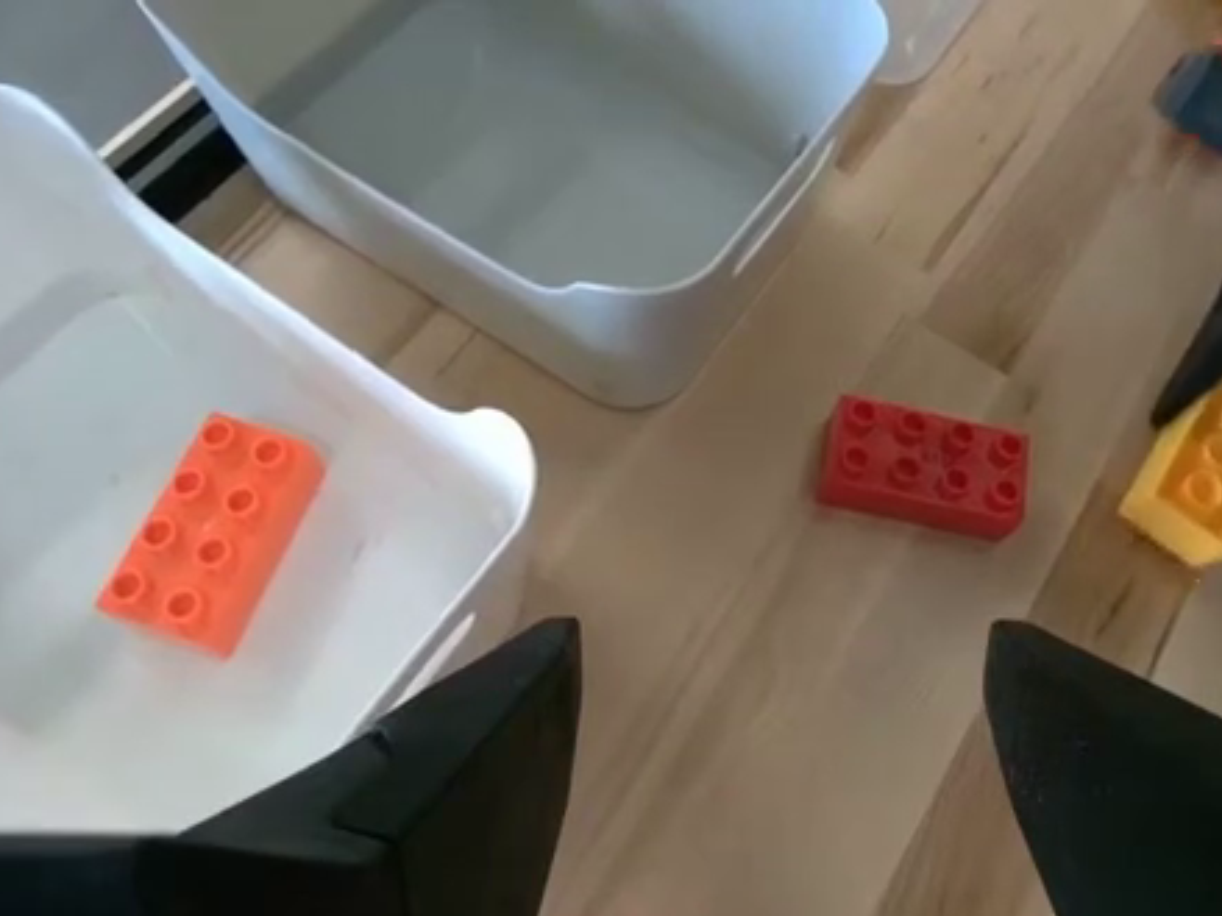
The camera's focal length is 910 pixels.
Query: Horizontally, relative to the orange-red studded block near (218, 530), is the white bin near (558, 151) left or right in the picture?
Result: right
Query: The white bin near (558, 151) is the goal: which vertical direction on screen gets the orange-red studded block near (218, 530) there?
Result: up
